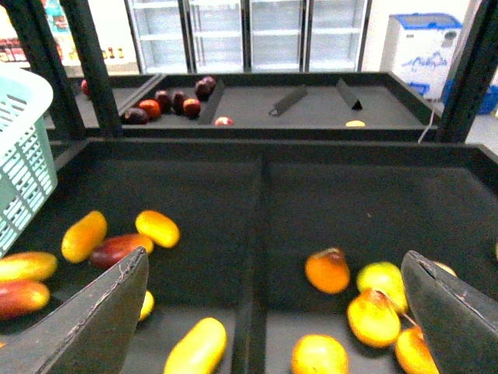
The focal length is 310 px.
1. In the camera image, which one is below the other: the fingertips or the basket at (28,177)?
the fingertips
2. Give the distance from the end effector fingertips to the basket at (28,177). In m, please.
0.418 metres
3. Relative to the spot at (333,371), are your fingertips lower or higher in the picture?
higher
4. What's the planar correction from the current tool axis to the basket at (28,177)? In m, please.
left: 0.294 metres / down: 0.113 metres
